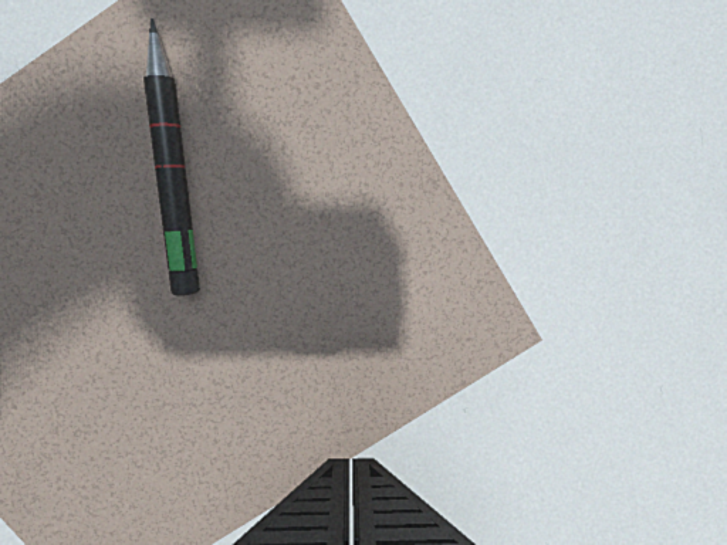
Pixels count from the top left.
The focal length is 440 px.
How far is the marker located at (169,169) from where the picture was taken in centimetres? A rough figure will do. Tell me briefly.
Answer: 17 centimetres from the camera.
how far is the marker located at (169,169) from the spot at pixel (257,122) in real life
In centimetres, please. A rough figure will do. Tell me briefly.
Answer: ~4 centimetres
Taking depth into account, what's the distance between the spot at pixel (249,351) and the spot at pixel (342,107) in centimetres? A rough figure will do. Tell me briefly.
Answer: Roughly 11 centimetres in a straight line.
For the log: distance between the spot at pixel (560,324) and the spot at pixel (222,293) in centimetres? A rough figure will do. Tell me briefly.
Answer: 16 centimetres
